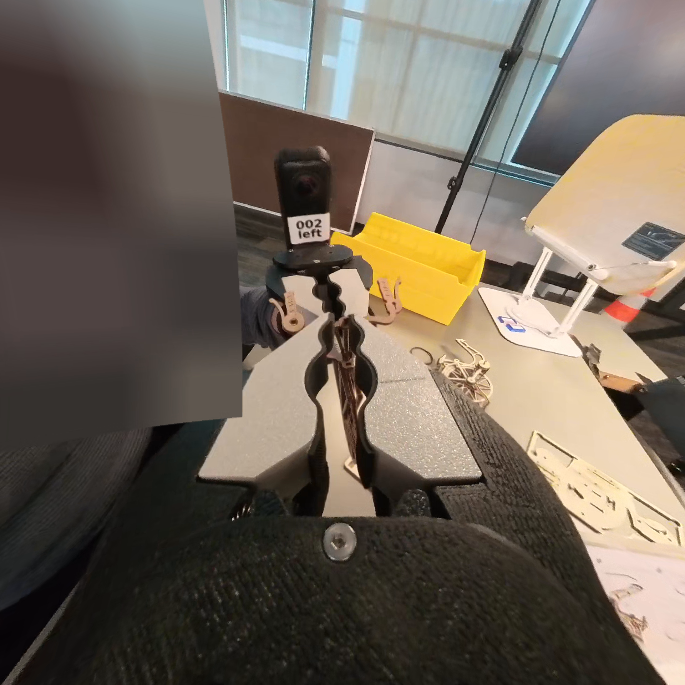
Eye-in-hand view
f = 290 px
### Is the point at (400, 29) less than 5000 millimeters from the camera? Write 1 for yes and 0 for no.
1

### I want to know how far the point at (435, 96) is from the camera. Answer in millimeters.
2272 millimeters

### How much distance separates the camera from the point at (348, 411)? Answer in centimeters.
16.7 centimeters

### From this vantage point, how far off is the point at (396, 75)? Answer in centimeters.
227.1 centimeters

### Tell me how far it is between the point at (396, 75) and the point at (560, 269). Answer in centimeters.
208.9 centimeters

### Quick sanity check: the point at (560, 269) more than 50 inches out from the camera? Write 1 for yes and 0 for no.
1

